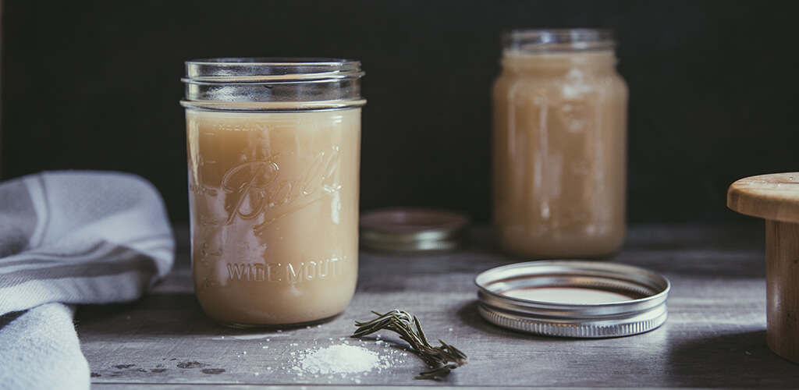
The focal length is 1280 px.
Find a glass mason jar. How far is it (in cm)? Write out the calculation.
Pixel: (274, 188)
Edge pixels: (271, 58), (274, 324)
Apparent span = √((274 − 271)² + (324 − 58)²) = 266 px
Real span ≈ 12.2 cm
Distance from the camera = focal length × real span ÷ apparent span = 1280 × 12.2 ÷ 266 = 58.7 cm
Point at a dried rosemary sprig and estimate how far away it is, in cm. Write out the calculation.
Pixel: (417, 342)
Edge pixels: (355, 321), (459, 366)
Apparent span = √((459 − 355)² + (366 − 321)²) = 113 px
Real span ≈ 5.0 cm
Distance from the camera = focal length × real span ÷ apparent span = 1280 × 5.0 ÷ 113 = 56.6 cm
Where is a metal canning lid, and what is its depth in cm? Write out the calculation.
Pixel: (573, 298)
Edge pixels: (477, 295), (665, 301)
Apparent span = √((665 − 477)² + (301 − 295)²) = 188 px
Real span ≈ 9.0 cm
Distance from the camera = focal length × real span ÷ apparent span = 1280 × 9.0 ÷ 188 = 61.3 cm
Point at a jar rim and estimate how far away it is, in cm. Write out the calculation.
Pixel: (271, 84)
Edge pixels: (184, 84), (358, 84)
Apparent span = 358 − 184 = 174 px
Real span ≈ 7.9 cm
Distance from the camera = focal length × real span ÷ apparent span = 1280 × 7.9 ÷ 174 = 58.1 cm
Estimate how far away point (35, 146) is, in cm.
82.9
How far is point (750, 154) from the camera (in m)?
0.815
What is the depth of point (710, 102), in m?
0.812
